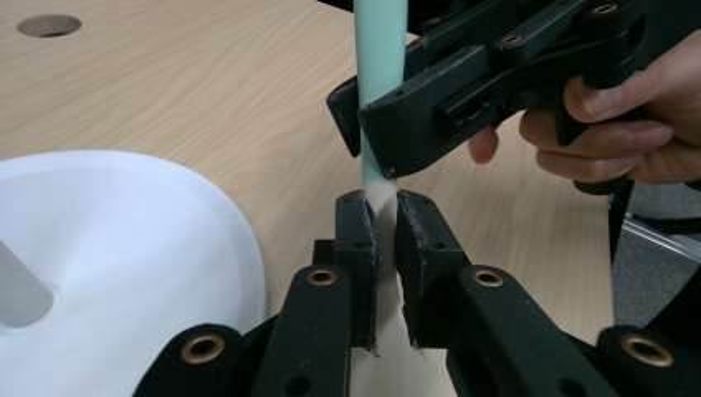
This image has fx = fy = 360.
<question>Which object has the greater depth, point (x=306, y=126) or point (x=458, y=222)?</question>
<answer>Point (x=306, y=126)</answer>
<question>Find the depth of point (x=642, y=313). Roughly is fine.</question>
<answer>102 cm</answer>
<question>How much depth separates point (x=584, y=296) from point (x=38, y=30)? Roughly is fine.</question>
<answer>11 cm</answer>
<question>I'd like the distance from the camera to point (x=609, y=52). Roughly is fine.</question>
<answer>10 cm</answer>
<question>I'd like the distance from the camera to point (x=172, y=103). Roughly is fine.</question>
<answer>29 cm</answer>
